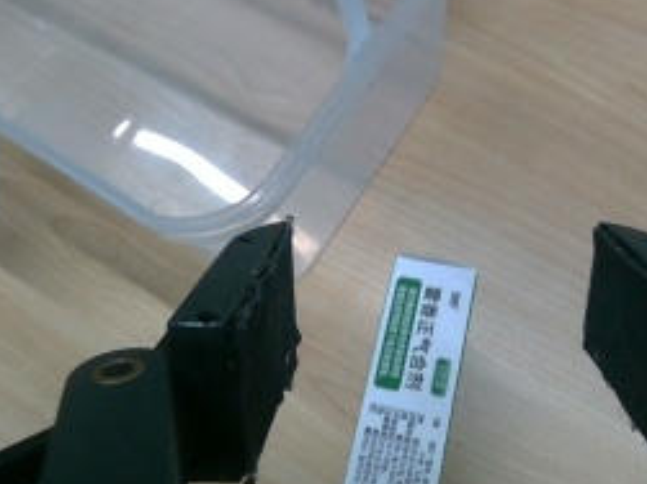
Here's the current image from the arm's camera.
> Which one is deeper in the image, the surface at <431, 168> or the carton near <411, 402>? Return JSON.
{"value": "surface at <431, 168>"}
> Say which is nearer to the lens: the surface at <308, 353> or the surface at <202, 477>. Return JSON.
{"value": "surface at <202, 477>"}
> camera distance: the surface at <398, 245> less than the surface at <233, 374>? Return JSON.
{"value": false}
